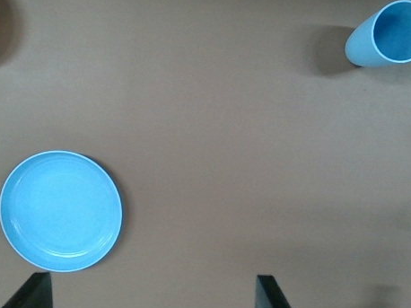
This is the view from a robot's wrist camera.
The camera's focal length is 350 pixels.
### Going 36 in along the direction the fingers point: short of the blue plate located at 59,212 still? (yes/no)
No

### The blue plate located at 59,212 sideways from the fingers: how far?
183 mm to the left

